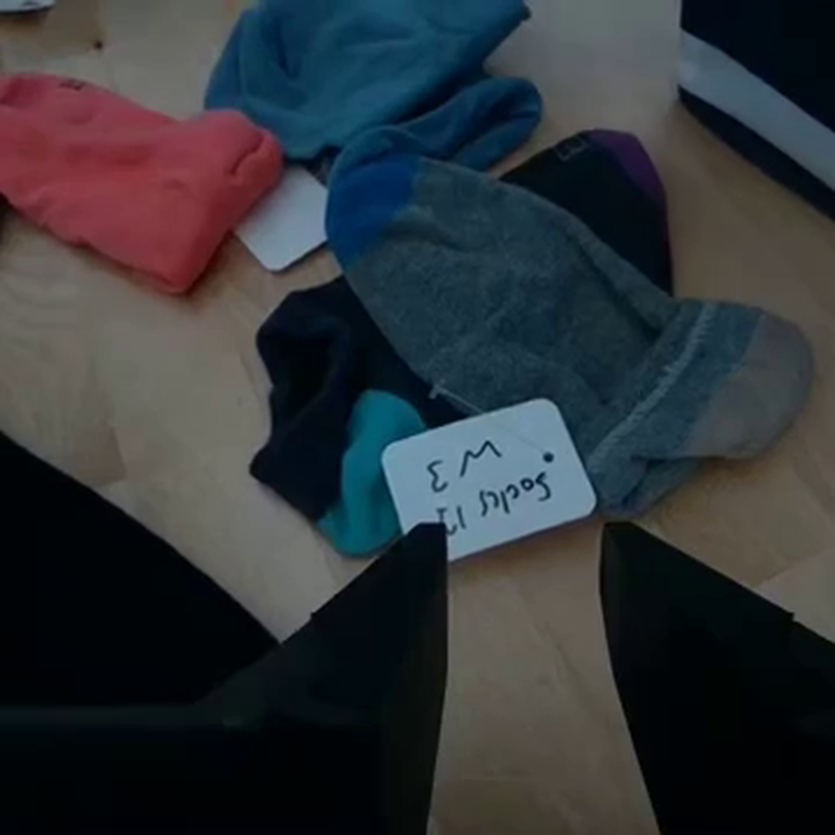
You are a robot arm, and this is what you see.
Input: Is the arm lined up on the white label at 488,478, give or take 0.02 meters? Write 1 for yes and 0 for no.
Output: 0
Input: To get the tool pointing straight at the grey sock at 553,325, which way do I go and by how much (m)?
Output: Right: 0.018 meters / up: 0.003 meters.
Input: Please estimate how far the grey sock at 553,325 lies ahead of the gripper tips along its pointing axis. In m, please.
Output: Roughly 0.121 meters.
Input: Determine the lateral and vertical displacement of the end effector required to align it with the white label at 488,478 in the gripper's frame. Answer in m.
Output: Left: 0.001 meters / down: 0.030 meters.
